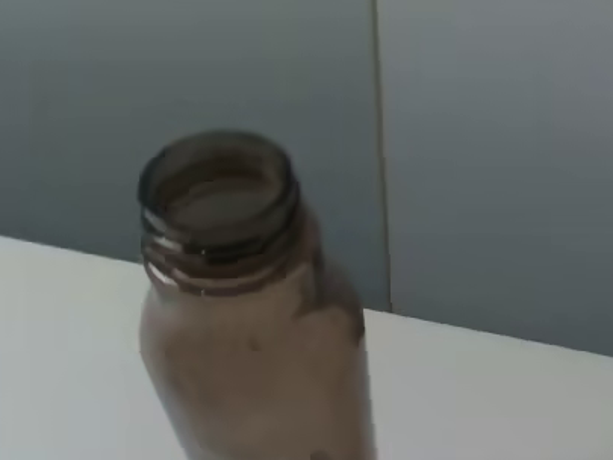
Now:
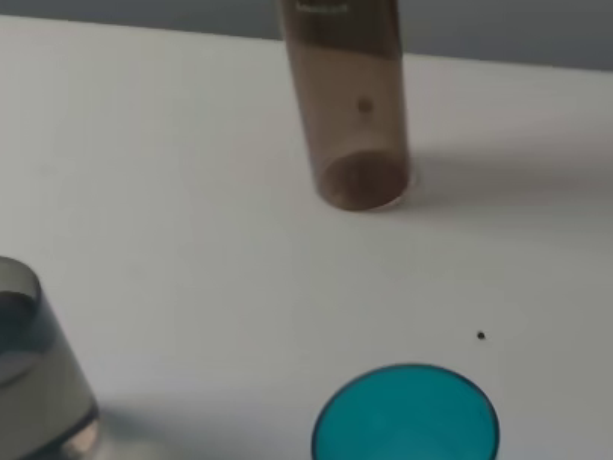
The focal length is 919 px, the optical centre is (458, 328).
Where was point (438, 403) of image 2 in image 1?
out of view
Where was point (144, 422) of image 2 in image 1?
out of view
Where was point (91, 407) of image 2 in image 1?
out of view
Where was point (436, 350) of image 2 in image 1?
out of view
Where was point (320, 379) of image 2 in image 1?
out of view
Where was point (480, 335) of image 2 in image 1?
out of view
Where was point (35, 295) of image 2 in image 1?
out of view
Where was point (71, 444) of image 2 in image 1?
out of view
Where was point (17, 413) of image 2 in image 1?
out of view
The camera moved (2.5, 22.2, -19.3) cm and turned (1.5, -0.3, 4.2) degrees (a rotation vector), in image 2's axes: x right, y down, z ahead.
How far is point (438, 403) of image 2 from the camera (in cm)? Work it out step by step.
In image 1: out of view, so can't triangulate
Depth ≈ 37.6 cm
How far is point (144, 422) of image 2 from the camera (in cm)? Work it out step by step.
In image 1: out of view, so can't triangulate
Depth ≈ 46.2 cm
